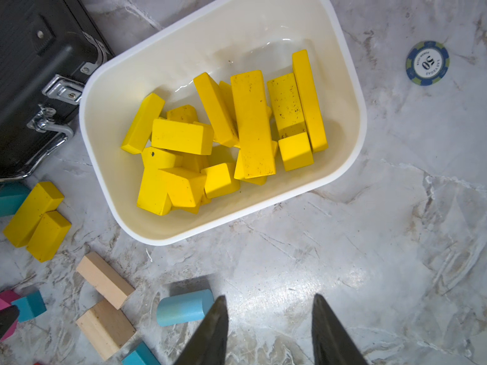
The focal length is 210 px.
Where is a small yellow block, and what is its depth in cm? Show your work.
Pixel: (152, 105)
Endpoints: (129, 152), (157, 95)
Span in the image = sqrt((157 - 129)^2 + (152 - 95)^2) = 64 px
Actual span: about 6.3 cm
Depth = focal length * actual span / span in the image = 210 * 6.3 / 64 = 20.7 cm
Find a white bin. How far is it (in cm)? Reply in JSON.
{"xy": [236, 37], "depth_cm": 20.7}
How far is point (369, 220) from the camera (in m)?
0.237
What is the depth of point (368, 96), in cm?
22.6
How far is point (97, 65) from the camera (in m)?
0.224
